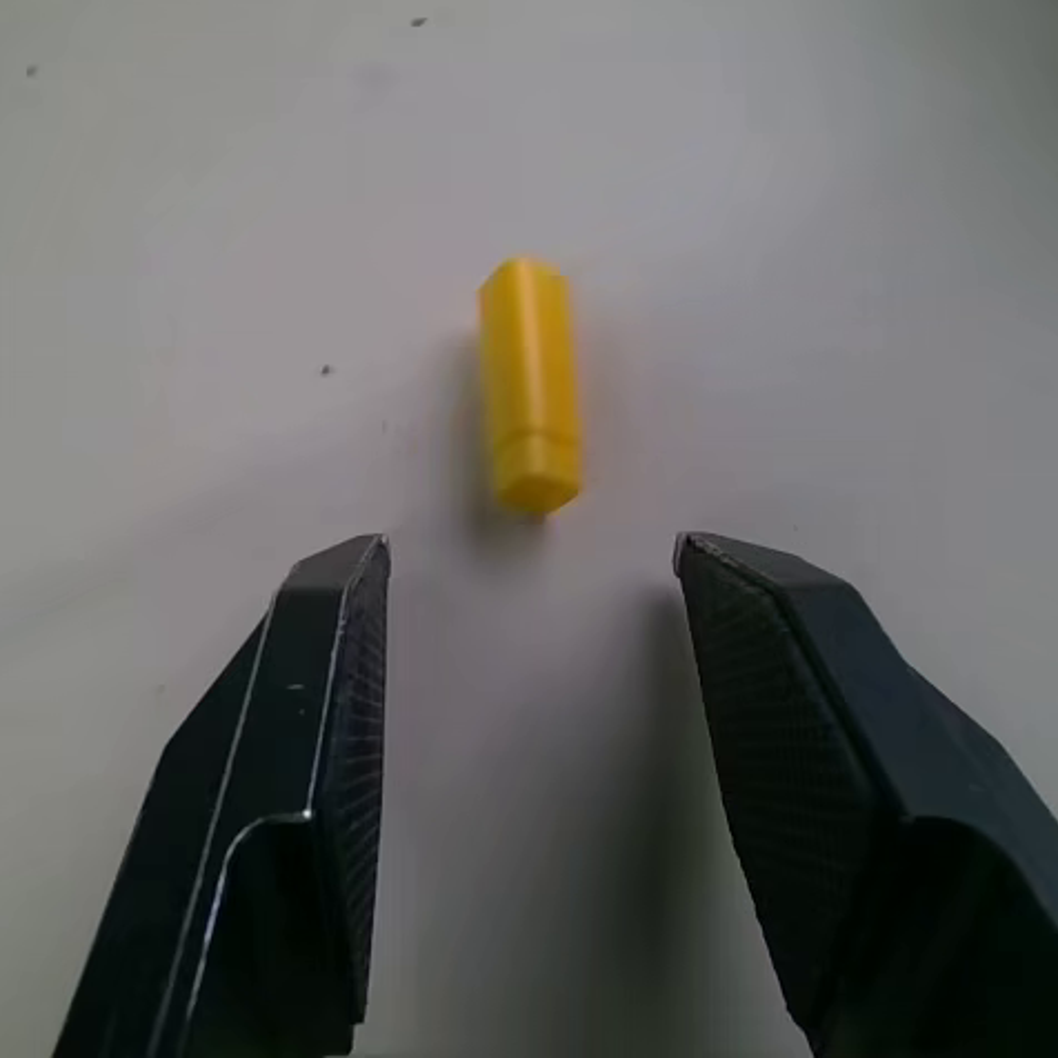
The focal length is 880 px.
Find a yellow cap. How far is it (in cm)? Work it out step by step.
Pixel: (523, 301)
Endpoints: (521, 258), (538, 511)
Apparent size = √((538 - 521)² + (511 - 258)²) = 254 px
True size ≈ 3.4 cm
Depth = focal length · true size / apparent size = 880 · 3.4 / 254 = 11.8 cm
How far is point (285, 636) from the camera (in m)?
0.075
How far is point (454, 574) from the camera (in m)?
0.113
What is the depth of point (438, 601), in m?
0.111
